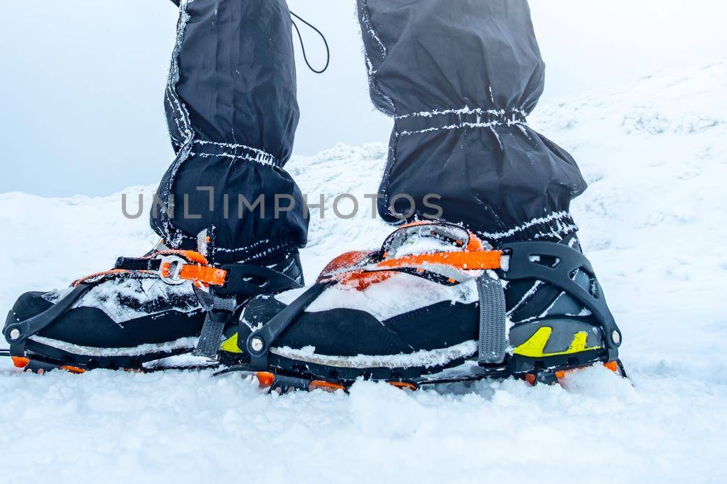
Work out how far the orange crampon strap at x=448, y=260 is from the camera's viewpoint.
Around 20.1 inches.
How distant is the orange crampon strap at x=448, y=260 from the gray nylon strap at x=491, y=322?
Around 2.4 inches.
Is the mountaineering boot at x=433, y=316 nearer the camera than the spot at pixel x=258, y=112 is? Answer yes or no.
Yes.
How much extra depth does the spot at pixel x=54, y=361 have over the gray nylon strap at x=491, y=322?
Around 4.8 inches.
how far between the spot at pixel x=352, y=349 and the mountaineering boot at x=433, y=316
Around 2.8 inches.
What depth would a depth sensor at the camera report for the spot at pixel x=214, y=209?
Around 27.0 inches.
